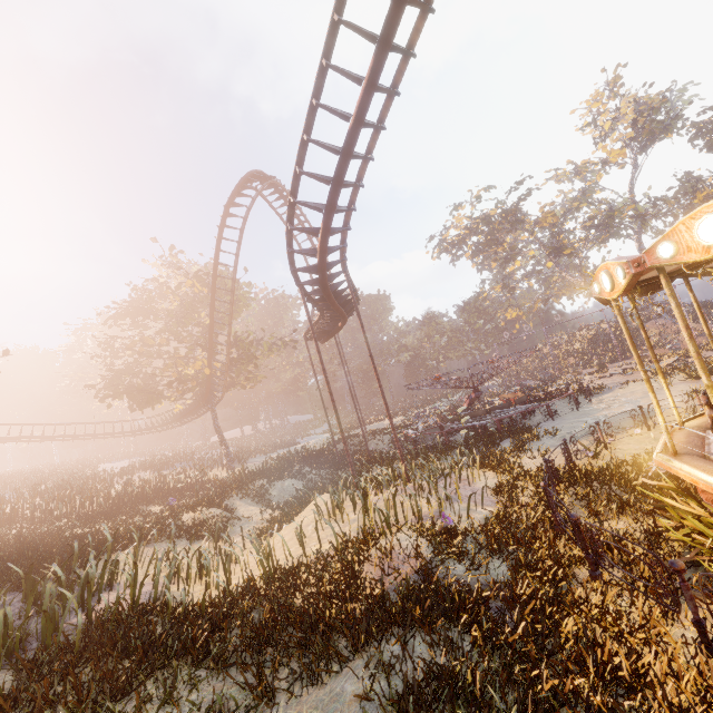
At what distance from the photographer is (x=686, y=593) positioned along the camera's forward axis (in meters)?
4.47

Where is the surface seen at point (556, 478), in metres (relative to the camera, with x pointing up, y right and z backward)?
(-3.68, 6.04, -10.77)

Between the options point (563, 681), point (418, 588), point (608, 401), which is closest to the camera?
point (563, 681)

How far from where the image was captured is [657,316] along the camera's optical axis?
42.6 meters

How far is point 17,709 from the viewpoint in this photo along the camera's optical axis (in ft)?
16.2

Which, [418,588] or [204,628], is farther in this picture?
[204,628]

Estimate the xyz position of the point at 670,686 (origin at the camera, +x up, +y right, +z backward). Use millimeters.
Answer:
(-3710, 3522, -4004)

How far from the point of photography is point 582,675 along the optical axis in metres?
4.32

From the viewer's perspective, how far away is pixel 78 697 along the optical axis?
487cm

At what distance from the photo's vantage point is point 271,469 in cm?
2470

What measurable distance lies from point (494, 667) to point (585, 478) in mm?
7350

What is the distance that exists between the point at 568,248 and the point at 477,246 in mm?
10670

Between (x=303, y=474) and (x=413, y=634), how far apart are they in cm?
1792

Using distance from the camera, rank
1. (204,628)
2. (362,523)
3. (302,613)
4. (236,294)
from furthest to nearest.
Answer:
1. (236,294)
2. (362,523)
3. (204,628)
4. (302,613)

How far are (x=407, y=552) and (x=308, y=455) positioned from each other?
1816 cm

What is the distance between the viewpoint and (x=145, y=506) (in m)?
21.8

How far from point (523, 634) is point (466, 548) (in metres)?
2.12

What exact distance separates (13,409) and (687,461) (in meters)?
107

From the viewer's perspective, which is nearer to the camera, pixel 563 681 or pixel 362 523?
pixel 563 681

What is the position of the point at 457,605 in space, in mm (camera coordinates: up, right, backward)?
(-3901, 1580, -5586)

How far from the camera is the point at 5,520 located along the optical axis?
19.8 meters

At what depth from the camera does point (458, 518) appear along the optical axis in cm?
937
